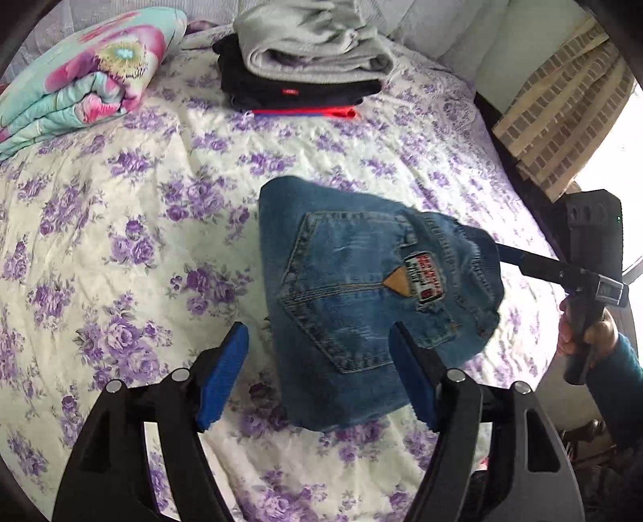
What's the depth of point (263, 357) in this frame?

17.1 cm.

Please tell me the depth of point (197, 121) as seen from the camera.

25.9 cm.

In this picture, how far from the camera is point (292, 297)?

14.9 cm.

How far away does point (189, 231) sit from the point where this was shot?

19.4 cm.

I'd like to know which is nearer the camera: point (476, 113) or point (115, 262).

Point (115, 262).

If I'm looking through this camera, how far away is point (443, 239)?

19.0 cm.

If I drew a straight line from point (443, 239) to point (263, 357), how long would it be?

17.3 cm.

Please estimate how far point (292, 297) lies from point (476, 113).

89.7 cm.

